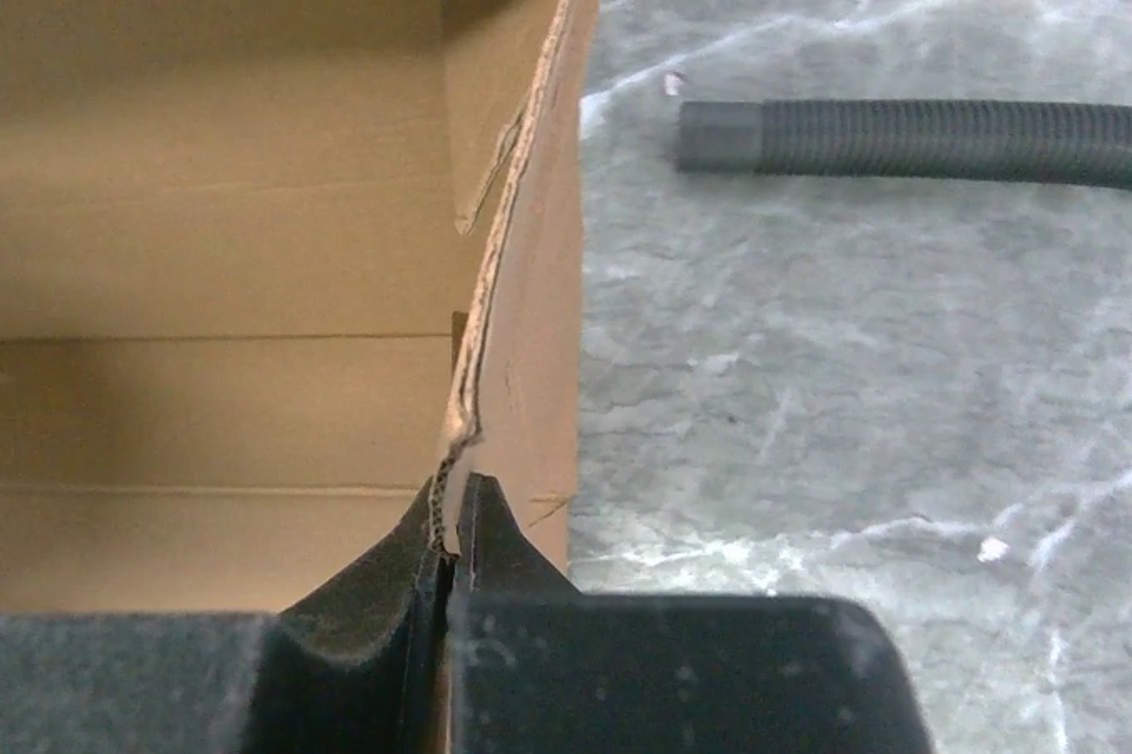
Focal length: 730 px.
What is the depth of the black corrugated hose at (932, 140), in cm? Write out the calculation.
Physical size ≈ 2.4 cm
Endpoints: (931, 177), (934, 100)
Size in pixels = √((934 − 931)² + (177 − 100)²) = 77 px
Depth = focal length × physical size ÷ size in pixels = 730 × 2.4 ÷ 77 = 22.8 cm
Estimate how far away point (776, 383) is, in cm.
25.3
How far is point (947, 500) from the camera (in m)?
0.243
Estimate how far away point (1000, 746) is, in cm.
23.7
